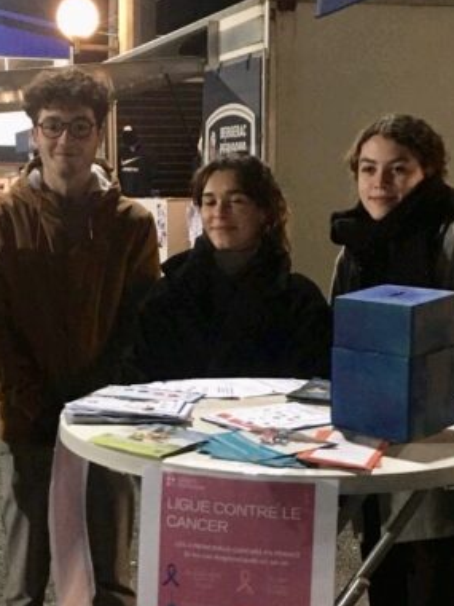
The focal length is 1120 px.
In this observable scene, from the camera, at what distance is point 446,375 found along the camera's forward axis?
88.8 inches

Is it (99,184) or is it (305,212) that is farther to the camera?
(305,212)

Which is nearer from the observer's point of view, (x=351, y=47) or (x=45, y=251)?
(x=45, y=251)

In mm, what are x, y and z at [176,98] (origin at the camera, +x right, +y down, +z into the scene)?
(-552, -2163, 12235)

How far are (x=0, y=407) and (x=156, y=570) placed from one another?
1372 millimetres

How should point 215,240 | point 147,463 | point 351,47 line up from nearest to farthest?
point 147,463 < point 215,240 < point 351,47

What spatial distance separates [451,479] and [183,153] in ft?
40.8

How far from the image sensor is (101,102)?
3283mm

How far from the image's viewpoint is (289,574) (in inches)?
78.0

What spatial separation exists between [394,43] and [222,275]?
5965 millimetres

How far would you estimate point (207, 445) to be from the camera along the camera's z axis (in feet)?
6.87

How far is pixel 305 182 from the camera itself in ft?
27.6

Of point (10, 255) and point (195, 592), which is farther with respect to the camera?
point (10, 255)

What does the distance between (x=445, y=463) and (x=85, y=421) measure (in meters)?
0.74

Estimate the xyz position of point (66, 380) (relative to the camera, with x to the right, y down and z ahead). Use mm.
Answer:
(-475, 227, 3279)

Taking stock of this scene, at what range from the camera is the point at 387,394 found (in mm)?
2141

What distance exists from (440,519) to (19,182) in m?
1.58

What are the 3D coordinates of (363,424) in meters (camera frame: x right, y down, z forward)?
(0.27, 0.24, 2.19)

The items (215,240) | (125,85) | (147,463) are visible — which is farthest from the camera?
(125,85)

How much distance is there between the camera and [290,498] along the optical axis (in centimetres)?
195

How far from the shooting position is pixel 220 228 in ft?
9.56

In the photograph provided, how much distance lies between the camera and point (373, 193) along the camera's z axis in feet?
10.1

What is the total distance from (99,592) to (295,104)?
17.9 ft
